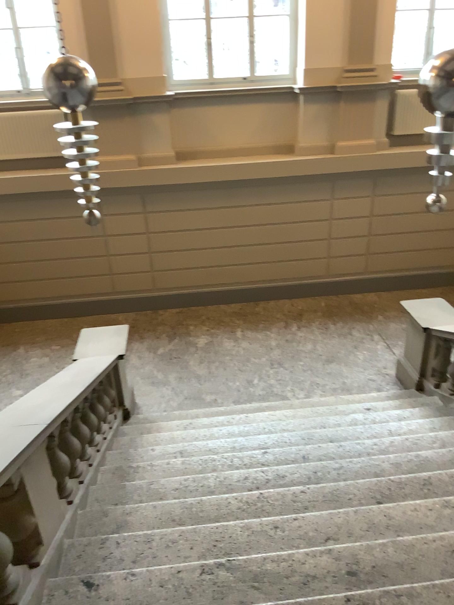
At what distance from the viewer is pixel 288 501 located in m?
3.07

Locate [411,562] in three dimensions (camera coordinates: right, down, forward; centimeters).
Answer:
(88, 126, 238)

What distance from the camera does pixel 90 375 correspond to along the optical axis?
3.70 meters

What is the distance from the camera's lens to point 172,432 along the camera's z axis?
179 inches

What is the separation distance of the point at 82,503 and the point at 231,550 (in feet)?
3.88

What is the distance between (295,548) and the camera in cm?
254

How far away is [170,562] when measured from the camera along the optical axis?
8.18 feet

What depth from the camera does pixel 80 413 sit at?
3.50 meters

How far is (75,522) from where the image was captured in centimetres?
300

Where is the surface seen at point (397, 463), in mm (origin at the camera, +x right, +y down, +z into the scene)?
(1197, 1170, 3514)

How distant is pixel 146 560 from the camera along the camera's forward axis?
2527 mm

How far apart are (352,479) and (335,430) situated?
3.41 ft

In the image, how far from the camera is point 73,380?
353 cm

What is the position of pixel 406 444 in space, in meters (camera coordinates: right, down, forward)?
(1.39, 1.14, 3.86)

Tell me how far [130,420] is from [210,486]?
1.75 metres
